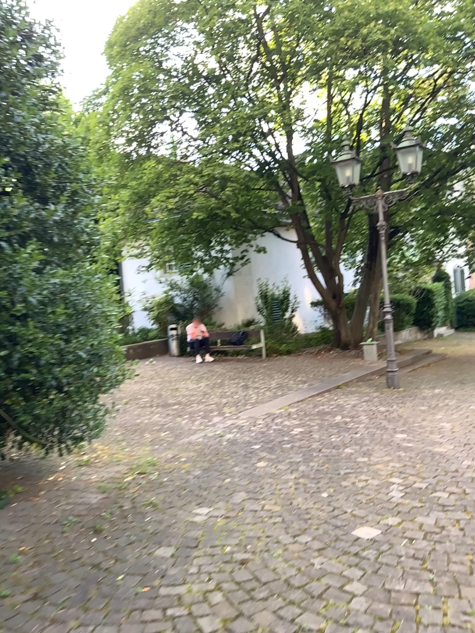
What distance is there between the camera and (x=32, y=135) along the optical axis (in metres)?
3.26

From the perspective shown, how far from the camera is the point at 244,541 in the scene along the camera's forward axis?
2.92 meters

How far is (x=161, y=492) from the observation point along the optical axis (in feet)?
12.5

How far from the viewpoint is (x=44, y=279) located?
3.22 m

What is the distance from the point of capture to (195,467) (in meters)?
4.43

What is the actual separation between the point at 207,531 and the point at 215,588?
65 centimetres

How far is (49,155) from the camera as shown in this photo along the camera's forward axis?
3.37 metres

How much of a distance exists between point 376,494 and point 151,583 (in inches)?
65.6

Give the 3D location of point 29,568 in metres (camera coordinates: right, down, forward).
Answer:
(-1.07, 1.34, 2.74)

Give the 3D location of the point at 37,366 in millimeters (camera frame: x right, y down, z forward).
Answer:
(-1300, 368, 3459)

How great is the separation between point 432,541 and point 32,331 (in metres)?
2.55

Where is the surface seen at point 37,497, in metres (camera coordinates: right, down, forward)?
(-1.42, 1.34, 3.78)

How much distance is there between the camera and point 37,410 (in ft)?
11.1

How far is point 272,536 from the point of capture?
117 inches

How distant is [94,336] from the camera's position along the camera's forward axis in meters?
3.65

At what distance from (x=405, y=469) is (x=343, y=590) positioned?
1824 mm
